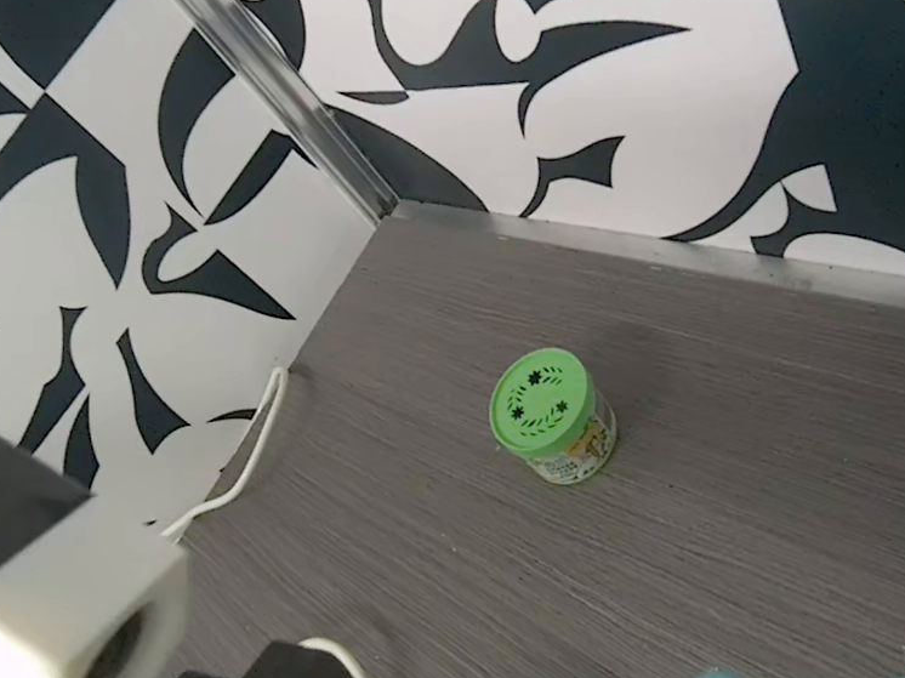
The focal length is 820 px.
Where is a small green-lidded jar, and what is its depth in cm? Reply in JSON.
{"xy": [553, 420], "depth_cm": 48.7}
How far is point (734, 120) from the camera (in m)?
0.473
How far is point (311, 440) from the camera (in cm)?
69.8
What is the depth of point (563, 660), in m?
0.463
